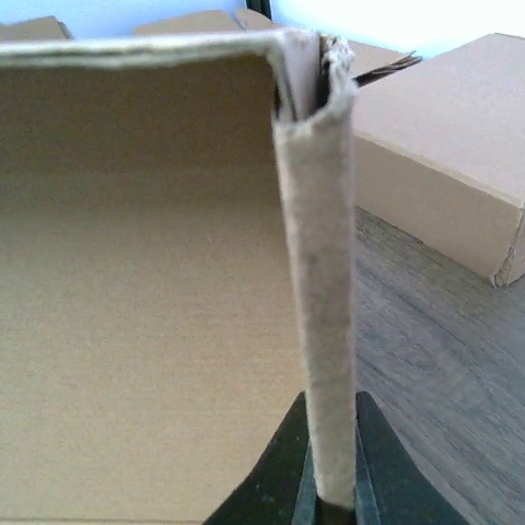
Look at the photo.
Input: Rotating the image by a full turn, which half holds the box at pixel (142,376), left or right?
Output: left
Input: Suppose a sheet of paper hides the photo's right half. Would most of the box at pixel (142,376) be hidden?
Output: no
